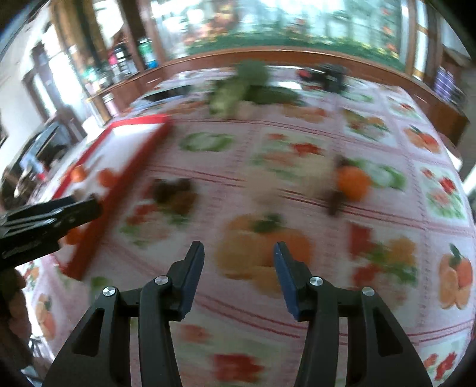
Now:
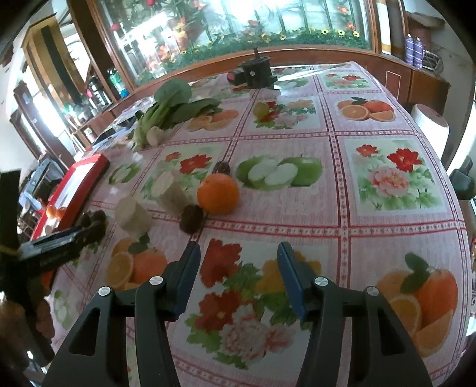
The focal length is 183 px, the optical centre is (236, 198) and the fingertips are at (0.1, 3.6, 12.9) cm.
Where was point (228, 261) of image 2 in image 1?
[366, 240]
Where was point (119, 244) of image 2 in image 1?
[233, 222]
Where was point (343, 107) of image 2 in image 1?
[407, 133]
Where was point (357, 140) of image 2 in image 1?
[421, 163]
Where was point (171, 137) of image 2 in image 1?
[263, 116]
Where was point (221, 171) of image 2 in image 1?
[348, 165]
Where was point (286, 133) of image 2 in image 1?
[376, 144]
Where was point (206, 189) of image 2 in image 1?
[351, 179]
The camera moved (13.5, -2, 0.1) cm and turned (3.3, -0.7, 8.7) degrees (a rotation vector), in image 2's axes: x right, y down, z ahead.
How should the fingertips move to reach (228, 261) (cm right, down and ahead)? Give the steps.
Same point in image 1: (366, 240)
Lens distortion: too large to triangulate
Depth ≈ 13.3 cm
Right of the camera ≈ -0.6 cm
Down from the camera ≈ 4.8 cm
From the fingertips = (right, down, depth) - fingertips = (-0.6, 4.8, 13.3) - (0.1, 3.6, 12.9) = (-0.7, 1.2, 0.4) cm
Between the fingers? maybe
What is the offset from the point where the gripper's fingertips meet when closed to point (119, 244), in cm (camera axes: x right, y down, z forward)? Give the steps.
Same point in image 1: (233, 222)
Lens distortion: too large to triangulate
Depth ≈ 17.2 cm
Right of the camera ≈ -13.2 cm
Down from the camera ≈ 5.2 cm
From the fingertips = (right, down, depth) - fingertips = (-13.2, 5.2, 17.2) - (0.1, 3.6, 12.9) = (-13.3, 1.6, 4.3) cm
Between the fingers? no
